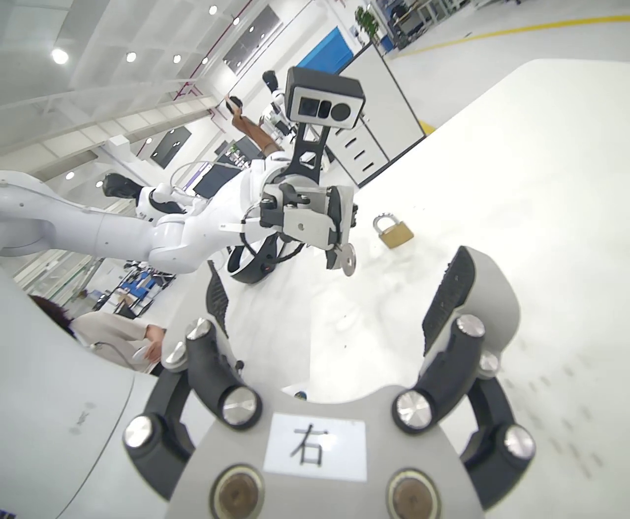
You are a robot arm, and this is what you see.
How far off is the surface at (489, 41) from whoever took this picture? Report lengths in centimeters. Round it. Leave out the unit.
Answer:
233
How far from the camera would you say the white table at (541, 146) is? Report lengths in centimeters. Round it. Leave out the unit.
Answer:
28
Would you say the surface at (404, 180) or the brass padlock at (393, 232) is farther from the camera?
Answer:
surface at (404, 180)
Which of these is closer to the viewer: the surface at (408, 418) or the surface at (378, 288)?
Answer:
surface at (408, 418)
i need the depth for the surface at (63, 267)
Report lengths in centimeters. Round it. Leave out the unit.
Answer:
387
